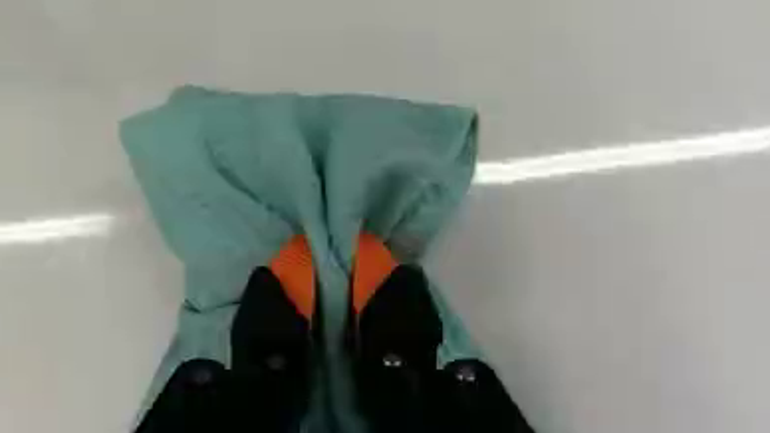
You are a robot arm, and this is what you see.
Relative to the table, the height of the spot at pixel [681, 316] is 0.0 cm.
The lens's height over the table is 21.8 cm.
